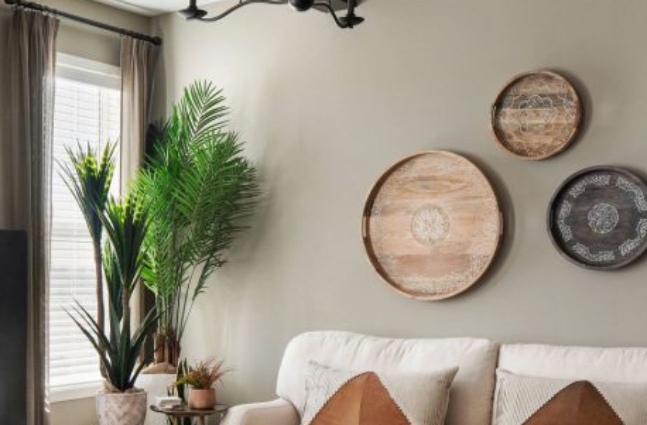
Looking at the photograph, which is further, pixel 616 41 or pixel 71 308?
pixel 71 308

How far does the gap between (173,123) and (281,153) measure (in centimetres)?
59

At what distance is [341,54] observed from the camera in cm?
507

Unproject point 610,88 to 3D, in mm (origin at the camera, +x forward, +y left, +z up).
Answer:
(4391, -1187, 508)

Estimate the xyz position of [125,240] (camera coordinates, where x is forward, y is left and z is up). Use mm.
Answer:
(4590, 935, -130)

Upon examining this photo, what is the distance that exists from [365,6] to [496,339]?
1.77 meters

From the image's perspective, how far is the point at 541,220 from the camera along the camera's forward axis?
4.49 metres

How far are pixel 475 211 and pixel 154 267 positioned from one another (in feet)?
5.33

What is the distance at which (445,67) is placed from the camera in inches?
188

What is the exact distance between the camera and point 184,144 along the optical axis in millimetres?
5143

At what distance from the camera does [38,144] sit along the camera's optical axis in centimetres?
480

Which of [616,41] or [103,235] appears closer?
[616,41]

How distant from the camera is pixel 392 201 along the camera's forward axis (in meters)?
4.85

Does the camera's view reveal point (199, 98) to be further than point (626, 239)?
Yes

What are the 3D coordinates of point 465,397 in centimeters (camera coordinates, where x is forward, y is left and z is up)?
(426, -60, -79)

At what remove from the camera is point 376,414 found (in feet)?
13.6

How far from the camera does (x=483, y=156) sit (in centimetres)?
465

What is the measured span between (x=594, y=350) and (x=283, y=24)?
7.60 ft

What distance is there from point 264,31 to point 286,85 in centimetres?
33

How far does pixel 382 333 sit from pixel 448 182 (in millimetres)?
786

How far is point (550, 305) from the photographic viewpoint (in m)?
4.44
